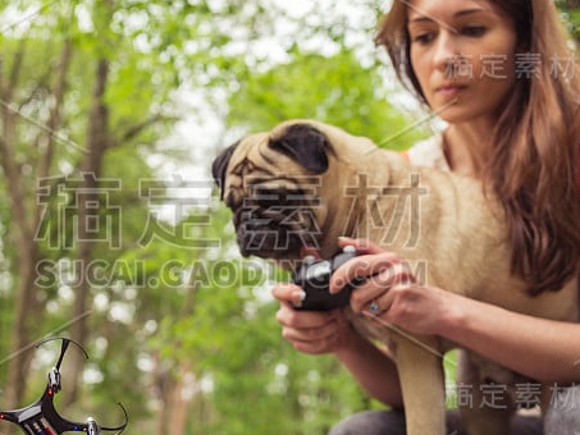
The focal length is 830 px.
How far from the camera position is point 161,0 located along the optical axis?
17.8ft

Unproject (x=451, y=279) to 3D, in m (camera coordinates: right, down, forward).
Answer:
(0.42, 0.16, 2.19)

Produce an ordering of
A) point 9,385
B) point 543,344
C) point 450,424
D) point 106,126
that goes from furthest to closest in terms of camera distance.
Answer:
point 106,126, point 9,385, point 450,424, point 543,344

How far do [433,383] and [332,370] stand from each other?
9.51m

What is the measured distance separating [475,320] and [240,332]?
613 cm

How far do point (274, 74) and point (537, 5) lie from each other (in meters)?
4.37

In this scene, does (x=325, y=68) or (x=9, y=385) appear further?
(x=9, y=385)

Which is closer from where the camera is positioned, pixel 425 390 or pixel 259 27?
pixel 425 390

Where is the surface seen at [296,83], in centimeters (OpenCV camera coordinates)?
(5, -123, 763)

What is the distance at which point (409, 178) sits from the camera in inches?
90.7

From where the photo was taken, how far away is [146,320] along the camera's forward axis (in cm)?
1541

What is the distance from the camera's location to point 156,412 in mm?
16311

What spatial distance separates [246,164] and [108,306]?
12473 mm

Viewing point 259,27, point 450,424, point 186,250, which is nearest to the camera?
point 450,424

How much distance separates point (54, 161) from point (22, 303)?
450 cm

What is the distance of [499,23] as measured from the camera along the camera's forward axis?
228 cm

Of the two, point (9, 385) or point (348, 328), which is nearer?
point (348, 328)

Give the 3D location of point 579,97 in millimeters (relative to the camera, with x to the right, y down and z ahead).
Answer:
(776, -322, 2303)

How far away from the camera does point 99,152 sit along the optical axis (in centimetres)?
998

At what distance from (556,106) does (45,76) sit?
9866mm

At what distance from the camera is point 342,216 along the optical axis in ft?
7.36

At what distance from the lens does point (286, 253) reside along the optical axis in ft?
7.25

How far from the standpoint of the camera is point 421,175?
235 centimetres
